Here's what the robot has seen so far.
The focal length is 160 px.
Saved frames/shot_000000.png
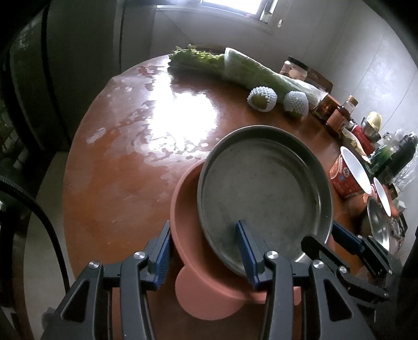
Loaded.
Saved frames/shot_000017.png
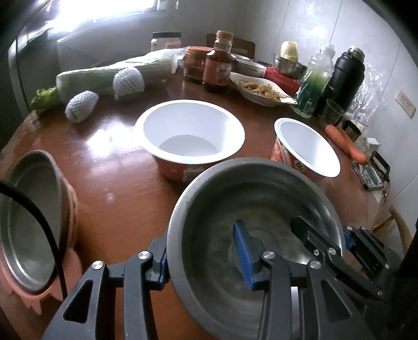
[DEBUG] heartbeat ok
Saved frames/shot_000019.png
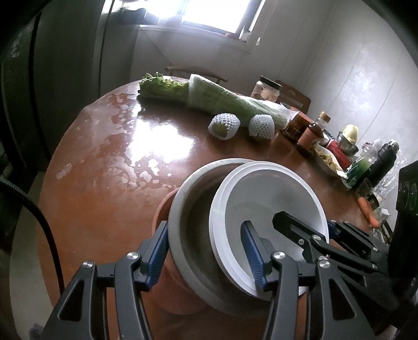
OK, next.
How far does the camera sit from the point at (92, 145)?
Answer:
Approximately 8.1 in.
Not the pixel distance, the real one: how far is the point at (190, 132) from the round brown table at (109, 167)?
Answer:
Approximately 6.6 in.
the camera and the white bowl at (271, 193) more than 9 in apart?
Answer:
No.
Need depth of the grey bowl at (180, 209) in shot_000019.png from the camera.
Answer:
Approximately 4.7 in.
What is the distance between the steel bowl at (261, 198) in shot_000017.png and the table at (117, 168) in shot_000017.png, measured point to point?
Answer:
Approximately 6.4 in.
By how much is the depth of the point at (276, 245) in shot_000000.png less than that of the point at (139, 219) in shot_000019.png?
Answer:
1.7 in.
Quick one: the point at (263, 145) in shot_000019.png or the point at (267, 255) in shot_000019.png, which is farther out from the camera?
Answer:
The point at (263, 145) in shot_000019.png.
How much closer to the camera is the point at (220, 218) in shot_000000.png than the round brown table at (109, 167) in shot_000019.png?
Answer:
2.8 in.
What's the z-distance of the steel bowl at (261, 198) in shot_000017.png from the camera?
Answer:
Approximately 5.6 in.
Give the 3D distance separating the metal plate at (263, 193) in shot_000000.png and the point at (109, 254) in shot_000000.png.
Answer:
Approximately 5.7 in.
